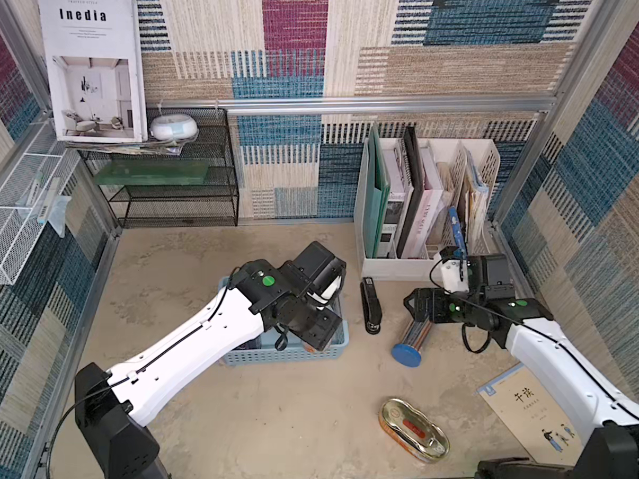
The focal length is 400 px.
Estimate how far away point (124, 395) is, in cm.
42.7
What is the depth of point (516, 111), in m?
1.001
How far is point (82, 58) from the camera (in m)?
0.781
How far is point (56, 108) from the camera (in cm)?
80.5
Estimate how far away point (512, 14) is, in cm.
82.6
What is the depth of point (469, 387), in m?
0.905
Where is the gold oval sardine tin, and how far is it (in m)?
(420, 437), 0.804 m
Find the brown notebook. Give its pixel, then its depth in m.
(511, 397), 0.879 m
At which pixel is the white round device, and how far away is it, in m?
(168, 126), 0.881 m
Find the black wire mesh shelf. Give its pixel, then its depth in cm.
(213, 203), 121.4 cm
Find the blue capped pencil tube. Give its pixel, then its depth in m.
(408, 352), 0.896 m
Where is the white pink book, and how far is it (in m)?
(424, 202), 0.880 m
